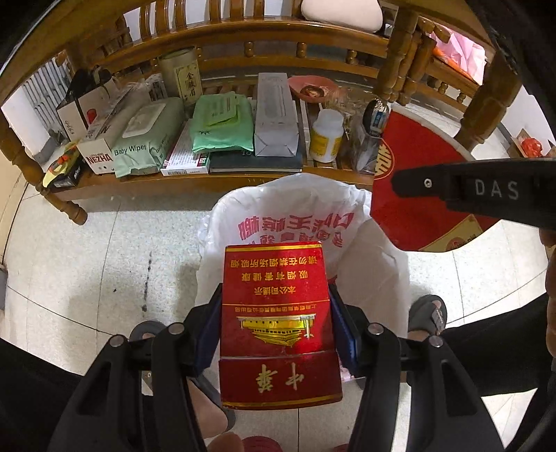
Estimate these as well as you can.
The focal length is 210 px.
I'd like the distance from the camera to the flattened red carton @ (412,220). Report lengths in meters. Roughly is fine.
It's 0.12 meters away.
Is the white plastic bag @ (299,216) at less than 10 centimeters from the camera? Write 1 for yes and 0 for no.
0
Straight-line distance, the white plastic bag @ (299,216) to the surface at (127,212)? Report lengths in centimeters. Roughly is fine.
Just about 50 centimeters.
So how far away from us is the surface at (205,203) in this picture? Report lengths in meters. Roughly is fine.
Maybe 0.52 meters.
